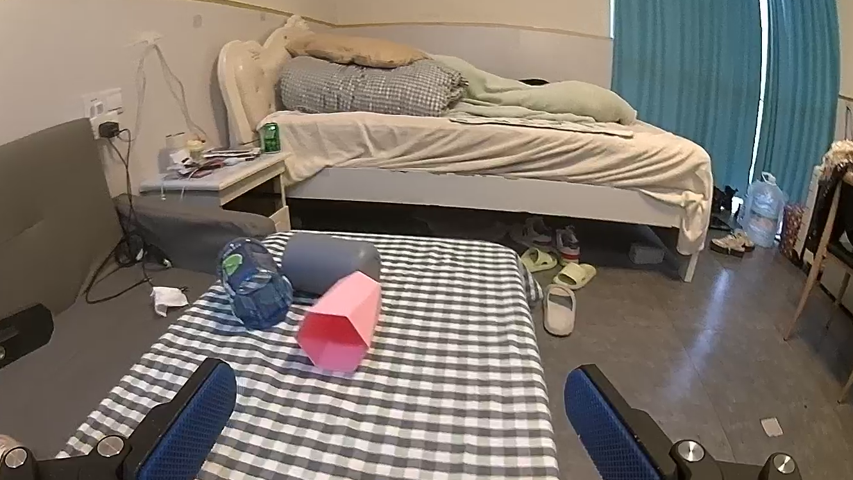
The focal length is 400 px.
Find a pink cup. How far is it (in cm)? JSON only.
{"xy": [337, 332], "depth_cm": 33.4}
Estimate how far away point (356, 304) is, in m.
0.354
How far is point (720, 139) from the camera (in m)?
2.412
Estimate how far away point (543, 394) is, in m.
0.316
